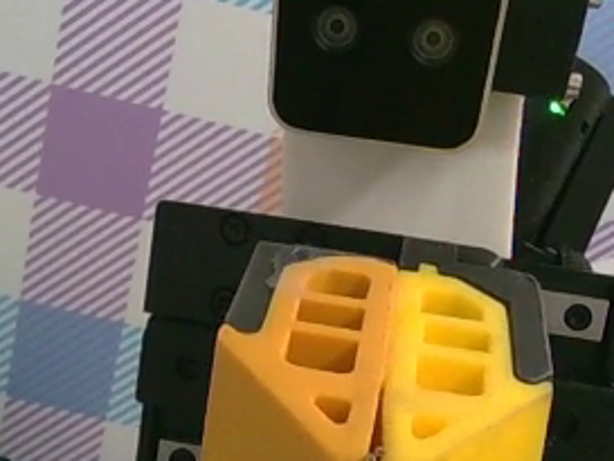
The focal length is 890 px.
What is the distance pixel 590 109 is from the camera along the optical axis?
0.834 ft

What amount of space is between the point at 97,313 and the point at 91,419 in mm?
93

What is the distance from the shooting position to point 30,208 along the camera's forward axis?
72.9 centimetres

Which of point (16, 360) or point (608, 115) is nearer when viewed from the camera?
point (608, 115)

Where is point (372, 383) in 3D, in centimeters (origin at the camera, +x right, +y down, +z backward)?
(0.9, 2.1, -11.9)

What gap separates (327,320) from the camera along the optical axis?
0.14 m

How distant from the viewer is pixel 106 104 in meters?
0.72

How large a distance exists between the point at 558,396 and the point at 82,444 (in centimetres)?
64.2

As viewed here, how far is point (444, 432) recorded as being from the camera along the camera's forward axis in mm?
110

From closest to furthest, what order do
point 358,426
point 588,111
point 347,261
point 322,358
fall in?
point 358,426, point 322,358, point 347,261, point 588,111

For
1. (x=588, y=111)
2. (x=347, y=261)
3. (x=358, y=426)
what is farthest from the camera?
(x=588, y=111)

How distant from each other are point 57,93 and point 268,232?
57.8cm

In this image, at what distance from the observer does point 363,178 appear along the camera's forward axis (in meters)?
0.18

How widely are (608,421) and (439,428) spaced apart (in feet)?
0.26

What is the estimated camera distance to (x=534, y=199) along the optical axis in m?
0.25

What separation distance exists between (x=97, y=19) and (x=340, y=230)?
576mm

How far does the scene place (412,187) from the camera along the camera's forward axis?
0.594ft

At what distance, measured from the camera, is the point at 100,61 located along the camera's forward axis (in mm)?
711

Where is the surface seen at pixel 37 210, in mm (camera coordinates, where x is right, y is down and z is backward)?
(-218, -15, -729)

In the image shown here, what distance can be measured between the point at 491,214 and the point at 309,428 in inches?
3.49

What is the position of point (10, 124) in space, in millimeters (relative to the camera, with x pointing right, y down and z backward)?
(-234, -82, -721)

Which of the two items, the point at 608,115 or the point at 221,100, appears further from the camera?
the point at 221,100

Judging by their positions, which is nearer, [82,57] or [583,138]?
[583,138]
